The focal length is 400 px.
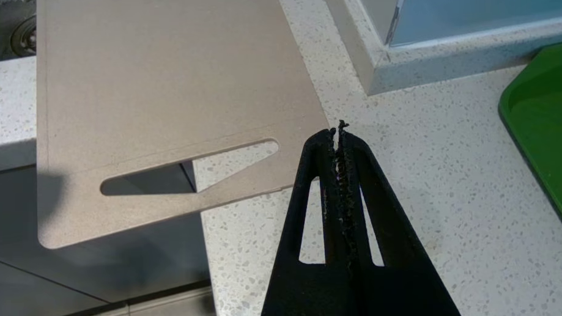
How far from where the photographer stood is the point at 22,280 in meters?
0.728

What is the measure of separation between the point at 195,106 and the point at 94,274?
60.1cm

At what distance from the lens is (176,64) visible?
0.388m

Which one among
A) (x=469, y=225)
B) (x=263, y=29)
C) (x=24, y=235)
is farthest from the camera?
(x=24, y=235)

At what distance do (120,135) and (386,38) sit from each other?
0.808 ft

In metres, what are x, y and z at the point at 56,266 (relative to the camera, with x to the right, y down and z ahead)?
(-0.391, 0.191, 0.700)

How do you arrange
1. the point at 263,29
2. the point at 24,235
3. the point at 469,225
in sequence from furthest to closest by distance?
the point at 24,235 > the point at 263,29 > the point at 469,225

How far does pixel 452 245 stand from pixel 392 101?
5.52 inches

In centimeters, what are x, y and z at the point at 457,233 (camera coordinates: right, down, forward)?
(14.1, 6.0, 30.3)

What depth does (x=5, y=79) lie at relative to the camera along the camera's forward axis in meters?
0.389

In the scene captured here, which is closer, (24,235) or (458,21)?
(458,21)

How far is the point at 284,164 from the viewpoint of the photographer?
332 mm

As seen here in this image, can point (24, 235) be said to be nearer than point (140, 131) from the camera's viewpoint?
No

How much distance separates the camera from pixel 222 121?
13.98 inches

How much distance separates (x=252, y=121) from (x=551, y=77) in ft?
0.938

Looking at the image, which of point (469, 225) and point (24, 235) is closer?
point (469, 225)

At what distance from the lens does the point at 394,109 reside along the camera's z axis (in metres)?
0.360

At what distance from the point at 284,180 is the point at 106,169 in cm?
15.0

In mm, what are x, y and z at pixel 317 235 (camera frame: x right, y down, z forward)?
(28, 58, 296)

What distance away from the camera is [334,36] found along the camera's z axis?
15.89 inches

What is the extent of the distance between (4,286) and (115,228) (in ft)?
1.932

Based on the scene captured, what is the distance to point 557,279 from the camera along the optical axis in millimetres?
285

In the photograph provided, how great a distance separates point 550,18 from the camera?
35.3cm
